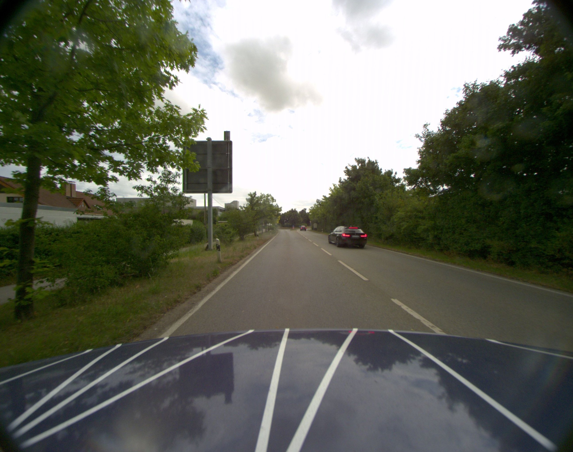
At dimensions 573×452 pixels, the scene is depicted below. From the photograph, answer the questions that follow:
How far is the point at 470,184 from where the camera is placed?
858 cm

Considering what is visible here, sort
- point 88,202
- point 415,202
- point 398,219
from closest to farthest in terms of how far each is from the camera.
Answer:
point 88,202
point 398,219
point 415,202

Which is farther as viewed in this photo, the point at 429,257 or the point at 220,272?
the point at 429,257

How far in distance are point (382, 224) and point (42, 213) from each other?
19.6 meters

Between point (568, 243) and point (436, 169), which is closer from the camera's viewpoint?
point (568, 243)

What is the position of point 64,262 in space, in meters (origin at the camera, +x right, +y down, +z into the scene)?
(-4.20, 0.65, 3.78)

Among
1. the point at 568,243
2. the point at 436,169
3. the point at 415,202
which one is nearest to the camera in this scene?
the point at 568,243

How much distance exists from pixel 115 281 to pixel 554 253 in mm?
11946

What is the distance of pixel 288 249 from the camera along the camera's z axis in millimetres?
14028

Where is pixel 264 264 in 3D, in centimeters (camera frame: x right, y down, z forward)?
(-103, 158, 885)

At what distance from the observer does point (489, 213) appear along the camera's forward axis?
25.6ft

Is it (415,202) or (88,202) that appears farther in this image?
(415,202)

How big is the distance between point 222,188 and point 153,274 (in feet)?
28.9

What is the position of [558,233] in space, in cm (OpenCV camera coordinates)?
(788, 16, 585)

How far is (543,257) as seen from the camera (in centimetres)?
641

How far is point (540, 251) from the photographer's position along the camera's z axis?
6.35 m

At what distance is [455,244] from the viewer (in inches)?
376

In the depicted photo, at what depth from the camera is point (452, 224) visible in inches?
376

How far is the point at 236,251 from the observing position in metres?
11.2

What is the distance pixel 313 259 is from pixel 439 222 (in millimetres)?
6950

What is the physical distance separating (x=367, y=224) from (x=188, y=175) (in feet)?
57.4

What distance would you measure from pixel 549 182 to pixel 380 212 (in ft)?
34.8

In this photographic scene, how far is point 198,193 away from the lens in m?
13.6
